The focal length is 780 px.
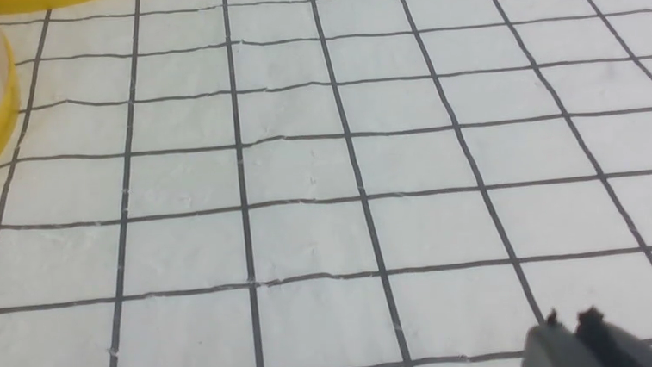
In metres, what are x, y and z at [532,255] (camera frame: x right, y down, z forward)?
(0.074, 0.026, 0.289)

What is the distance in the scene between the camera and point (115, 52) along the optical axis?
0.389m

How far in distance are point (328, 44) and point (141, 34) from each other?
9.8 centimetres

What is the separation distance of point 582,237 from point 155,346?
0.160 meters

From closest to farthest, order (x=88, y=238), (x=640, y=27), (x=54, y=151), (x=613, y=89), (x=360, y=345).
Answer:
(x=360, y=345) < (x=88, y=238) < (x=54, y=151) < (x=613, y=89) < (x=640, y=27)

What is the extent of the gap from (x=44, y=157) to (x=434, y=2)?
0.715 feet

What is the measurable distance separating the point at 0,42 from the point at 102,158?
0.236ft

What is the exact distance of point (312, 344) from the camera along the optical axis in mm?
259

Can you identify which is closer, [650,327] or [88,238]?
[650,327]

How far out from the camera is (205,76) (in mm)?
373

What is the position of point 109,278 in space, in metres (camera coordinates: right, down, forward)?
(-0.079, 0.035, 0.280)

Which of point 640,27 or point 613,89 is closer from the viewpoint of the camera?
point 613,89

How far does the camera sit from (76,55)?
387 mm

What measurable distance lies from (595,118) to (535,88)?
3.1cm

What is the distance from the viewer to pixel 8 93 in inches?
13.36

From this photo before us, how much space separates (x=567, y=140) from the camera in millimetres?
337

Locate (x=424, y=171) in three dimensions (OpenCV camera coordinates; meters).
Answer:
(0.040, -0.005, 0.323)

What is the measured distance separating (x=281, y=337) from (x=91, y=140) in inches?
5.36

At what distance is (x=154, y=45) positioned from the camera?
15.48 inches

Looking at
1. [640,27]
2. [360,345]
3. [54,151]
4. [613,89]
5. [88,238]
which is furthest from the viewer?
[640,27]

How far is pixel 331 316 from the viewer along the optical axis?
26.8 centimetres

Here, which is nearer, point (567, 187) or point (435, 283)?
point (435, 283)

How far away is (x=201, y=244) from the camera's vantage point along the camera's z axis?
29.3 centimetres
